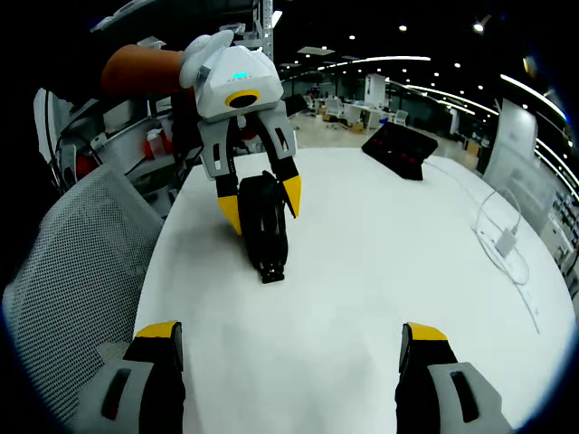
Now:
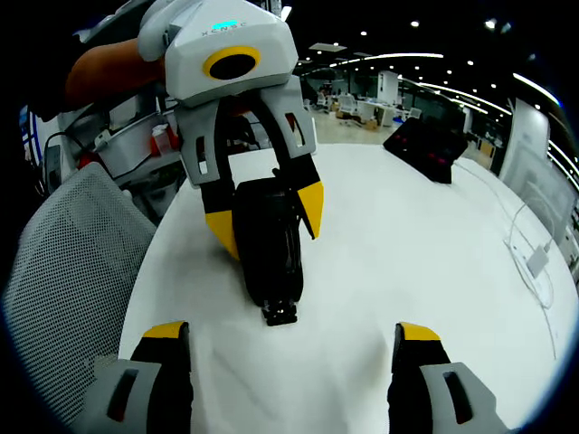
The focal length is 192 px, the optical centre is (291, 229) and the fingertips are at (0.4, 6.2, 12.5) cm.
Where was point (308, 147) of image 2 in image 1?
[291, 152]
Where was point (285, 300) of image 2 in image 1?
[275, 262]
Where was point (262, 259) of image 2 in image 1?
[259, 230]
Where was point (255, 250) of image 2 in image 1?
[255, 223]
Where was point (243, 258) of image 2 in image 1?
[244, 229]
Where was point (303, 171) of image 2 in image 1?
[287, 168]
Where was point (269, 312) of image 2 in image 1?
[263, 269]
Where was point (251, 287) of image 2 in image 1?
[250, 250]
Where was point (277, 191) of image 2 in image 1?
[268, 183]
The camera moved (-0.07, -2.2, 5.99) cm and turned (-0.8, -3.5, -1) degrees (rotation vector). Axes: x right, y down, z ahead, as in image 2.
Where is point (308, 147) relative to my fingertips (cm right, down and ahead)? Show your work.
In image 1: (291, 152)
Lens distortion: small
With the camera's turn undone = (291, 152) rotated by (0.8, 3.5, 1) degrees = (304, 149)
Parallax in x = 304 - 308 = -4 px, too small to triangulate
Depth ≈ 13.2 cm
Right of the camera ≈ 1.3 cm
Down from the camera ≈ -6.0 cm
From the fingertips = (right, down, depth) - fingertips = (1.3, -6.0, 13.2) - (0.4, 6.2, 12.5) = (0.9, -12.2, 0.7) cm
If I closed now, would that point be between the fingertips? no
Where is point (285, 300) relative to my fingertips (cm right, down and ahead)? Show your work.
In image 1: (275, 262)
Lens distortion: small
With the camera's turn undone = (275, 262) rotated by (0.8, 3.5, 1) degrees = (286, 259)
Parallax in y = 259 - 300 = -41 px
Pixels from centre = 259 - 229 = 30 px
Depth = (focal length × move down - pixels from centre × move ahead) / parallax = (192 × (-2.2) - 30 × 5.99) / (-41) = (-422.4 - 179.7) / (-41) = -602.1 / (-41) = 14.7 cm
Right of the camera ≈ -0.5 cm
Down from the camera ≈ 5.7 cm
From the fingertips = (right, down, depth) - fingertips = (-0.5, 5.7, 14.7) - (0.4, 6.2, 12.5) = (-0.9, -0.5, 2.2) cm
If I closed now, would that point be between the fingertips? no
